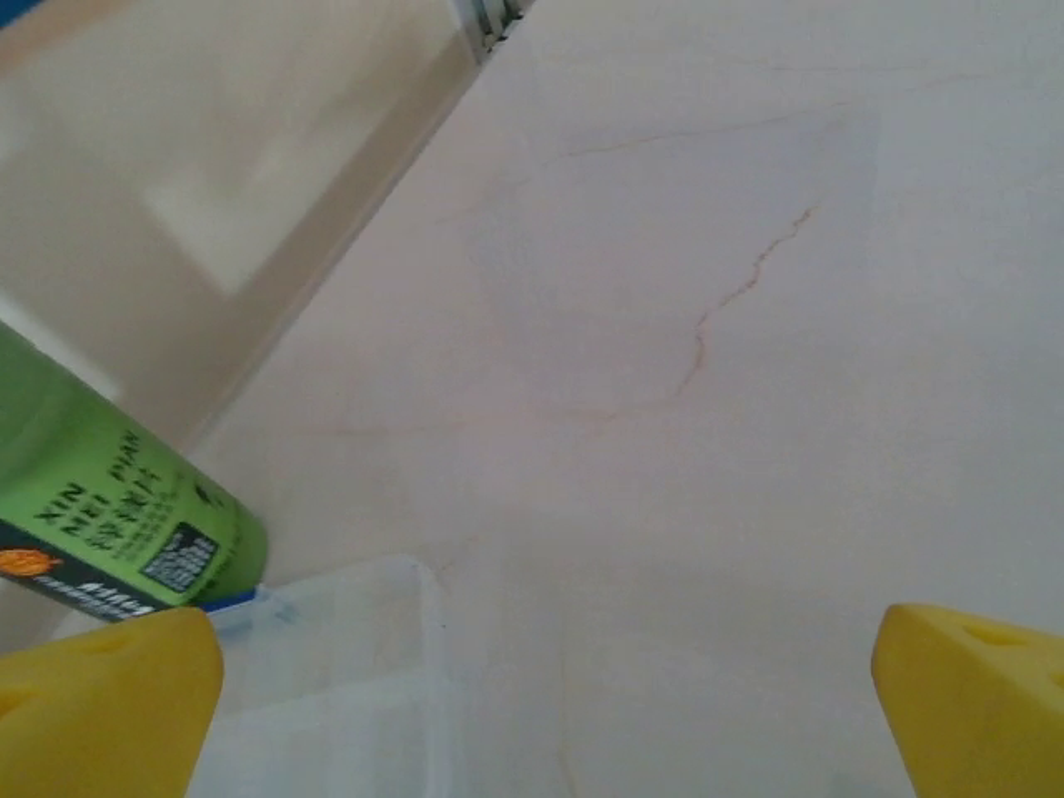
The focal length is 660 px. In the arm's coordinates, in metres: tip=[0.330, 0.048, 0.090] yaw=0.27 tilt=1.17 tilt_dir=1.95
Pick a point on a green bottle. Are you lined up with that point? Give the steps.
Green bottle: pixel (117, 531)
Where the gripper would land if lowered vertically: (630, 758)
Error right in the picture ≈ -0.122 m
Error up in the picture ≈ 0.050 m
Picture right, in the arm's axes = (cos(yaw), sin(yaw)) = (cos(0.27), sin(0.27)) = (0.964, 0.267)
Picture up, in the arm's axes = (-sin(yaw), cos(yaw)) = (-0.267, 0.964)
Move = error right · picture right + error up · picture up = -0.122 · (0.964, 0.267) + 0.050 · (-0.267, 0.964) = (-0.131, 0.016) m
New position = tip + move = (0.330, 0.048) + (-0.131, 0.016) = (0.199, 0.064) m
Length of the move = √((-0.131)² + 0.016²) = 0.132 m
Lined up (within 0.02 m)? 0.132 ≥ 0.02, so no
